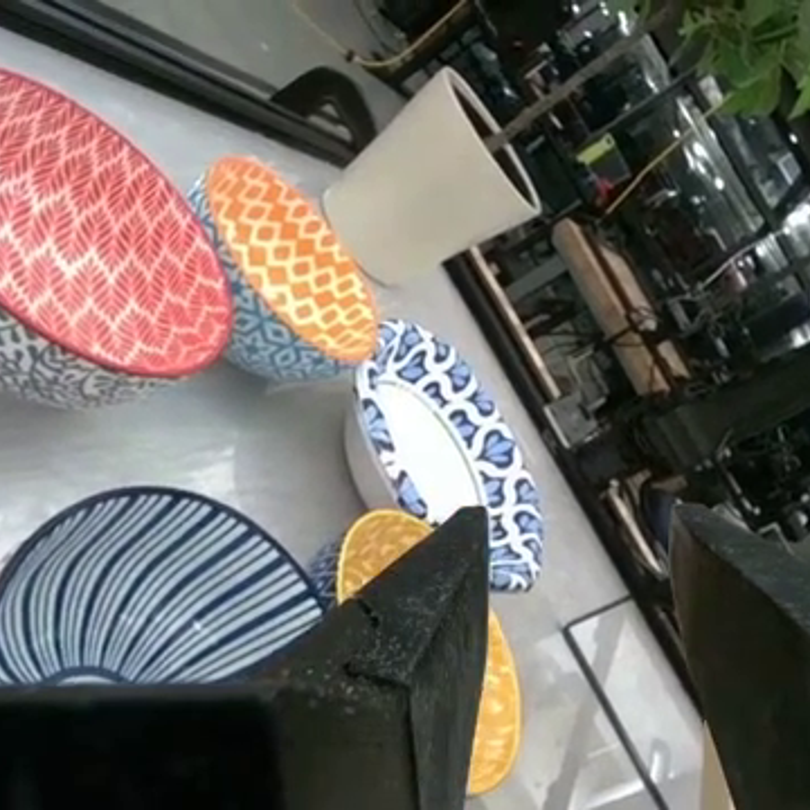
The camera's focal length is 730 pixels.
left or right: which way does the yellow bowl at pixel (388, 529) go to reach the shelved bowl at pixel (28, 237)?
left
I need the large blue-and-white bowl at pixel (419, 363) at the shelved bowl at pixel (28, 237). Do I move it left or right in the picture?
left
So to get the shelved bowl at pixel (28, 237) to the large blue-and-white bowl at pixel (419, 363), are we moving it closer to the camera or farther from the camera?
farther
